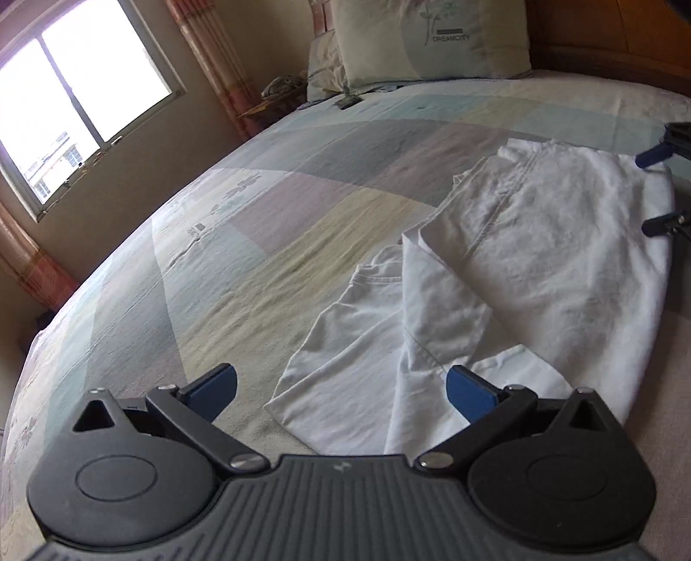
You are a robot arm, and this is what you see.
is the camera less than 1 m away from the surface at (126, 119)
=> No.
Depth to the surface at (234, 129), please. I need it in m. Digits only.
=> 2.04
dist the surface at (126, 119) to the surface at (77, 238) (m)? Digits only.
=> 0.91
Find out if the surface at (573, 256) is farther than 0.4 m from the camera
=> No.
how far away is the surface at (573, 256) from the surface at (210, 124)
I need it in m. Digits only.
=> 2.36
